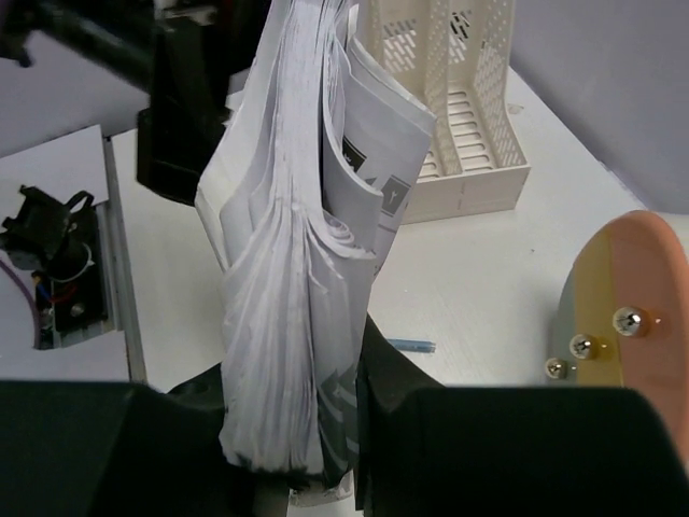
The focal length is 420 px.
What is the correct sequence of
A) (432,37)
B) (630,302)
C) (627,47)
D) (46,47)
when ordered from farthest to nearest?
1. (46,47)
2. (432,37)
3. (627,47)
4. (630,302)

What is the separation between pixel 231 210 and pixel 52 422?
54 millimetres

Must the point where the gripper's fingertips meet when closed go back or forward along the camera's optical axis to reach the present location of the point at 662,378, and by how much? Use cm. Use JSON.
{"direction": "forward", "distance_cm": 11.9}

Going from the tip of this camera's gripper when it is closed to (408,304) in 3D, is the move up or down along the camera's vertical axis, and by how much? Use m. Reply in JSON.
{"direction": "down", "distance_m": 0.034}

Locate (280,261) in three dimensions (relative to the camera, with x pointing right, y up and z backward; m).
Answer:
(-0.011, 0.001, -0.074)

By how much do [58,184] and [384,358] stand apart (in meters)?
0.810

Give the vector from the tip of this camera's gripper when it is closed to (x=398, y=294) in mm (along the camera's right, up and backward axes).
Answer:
(77, -22, -405)

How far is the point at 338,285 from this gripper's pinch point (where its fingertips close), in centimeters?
7.5

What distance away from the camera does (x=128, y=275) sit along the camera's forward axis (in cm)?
61.8

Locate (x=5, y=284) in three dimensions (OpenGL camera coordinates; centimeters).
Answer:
(-51.2, -3.0, -63.0)

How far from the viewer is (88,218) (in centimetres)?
66.1

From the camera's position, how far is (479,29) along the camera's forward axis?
0.615 meters

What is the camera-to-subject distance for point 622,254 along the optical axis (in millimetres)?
339

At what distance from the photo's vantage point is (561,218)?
58.0 centimetres

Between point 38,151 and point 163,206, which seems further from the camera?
point 38,151

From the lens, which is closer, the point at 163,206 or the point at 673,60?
the point at 673,60

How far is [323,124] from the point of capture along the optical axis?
0.086 metres

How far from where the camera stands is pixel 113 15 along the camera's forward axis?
24.9 cm

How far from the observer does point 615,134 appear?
23.26 inches

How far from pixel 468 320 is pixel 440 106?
30.9 cm

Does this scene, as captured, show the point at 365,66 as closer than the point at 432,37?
Yes

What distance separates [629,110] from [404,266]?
363 mm

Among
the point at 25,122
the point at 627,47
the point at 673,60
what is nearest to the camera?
the point at 673,60

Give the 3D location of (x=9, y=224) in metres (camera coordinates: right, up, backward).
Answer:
(-0.399, 0.048, -0.496)

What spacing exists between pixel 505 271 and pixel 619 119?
0.883ft

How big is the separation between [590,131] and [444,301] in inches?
14.21

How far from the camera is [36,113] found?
28.54 inches
